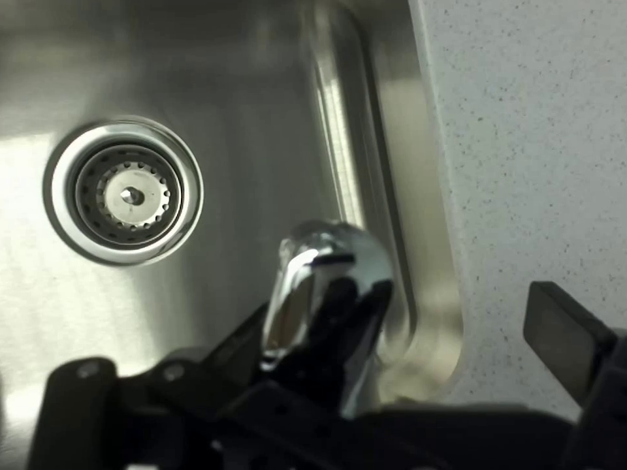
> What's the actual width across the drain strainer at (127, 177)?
Approximately 4.6 in.
